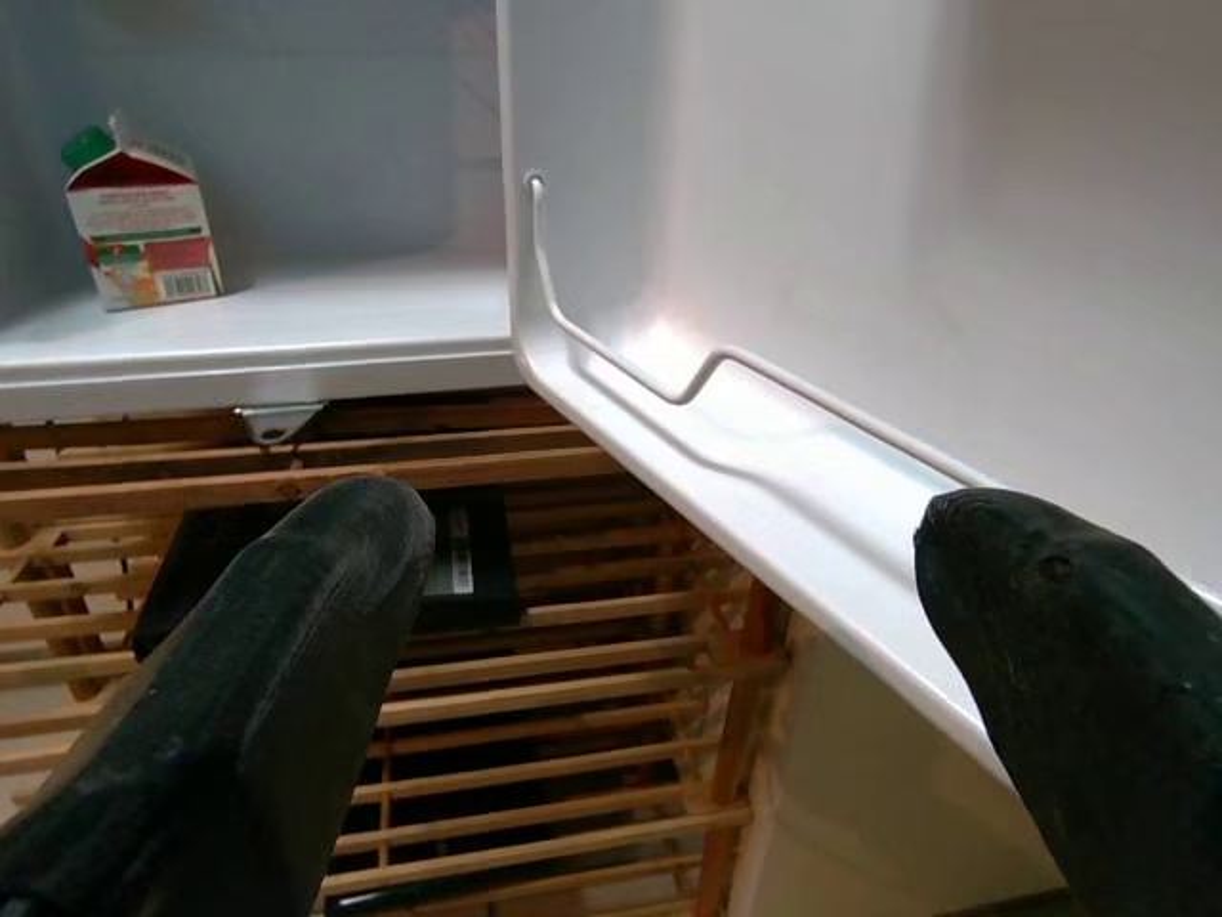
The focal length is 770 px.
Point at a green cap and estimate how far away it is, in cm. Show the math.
Pixel: (90, 144)
Edges: (63, 161), (107, 134)
Size in the image = sqrt((107 - 63)^2 + (161 - 134)^2) = 52 px
Real size: about 2.9 cm
Distance = focal length * real size / size in the image = 770 * 2.9 / 52 = 42.9 cm
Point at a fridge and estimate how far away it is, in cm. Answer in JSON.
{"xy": [842, 262], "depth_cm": 23.5}
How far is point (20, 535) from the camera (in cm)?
64.8
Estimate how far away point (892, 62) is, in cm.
20.5
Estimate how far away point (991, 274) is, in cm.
19.3
